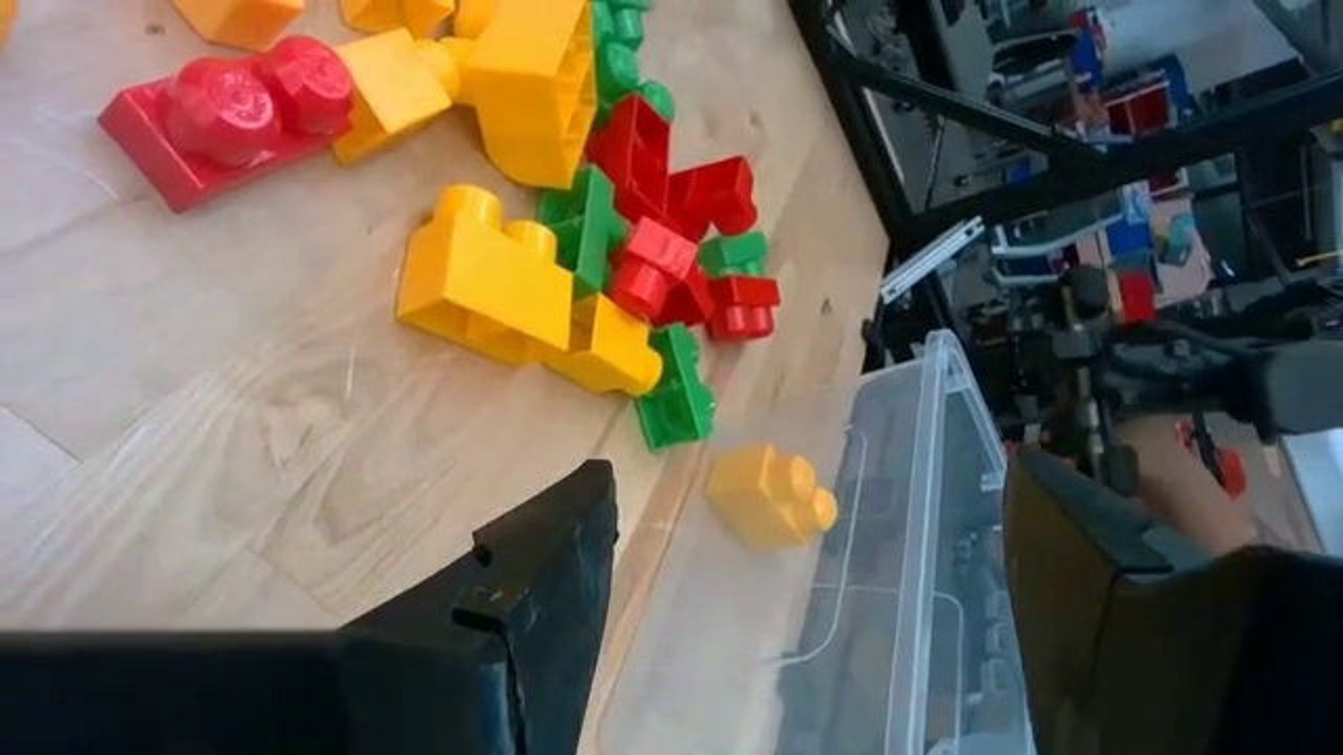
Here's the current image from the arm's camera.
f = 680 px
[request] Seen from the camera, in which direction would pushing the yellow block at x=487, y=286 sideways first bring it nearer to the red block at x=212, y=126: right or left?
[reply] Left.
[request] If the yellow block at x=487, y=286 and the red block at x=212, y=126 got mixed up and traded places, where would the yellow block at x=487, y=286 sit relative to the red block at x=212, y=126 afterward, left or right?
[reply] Left.
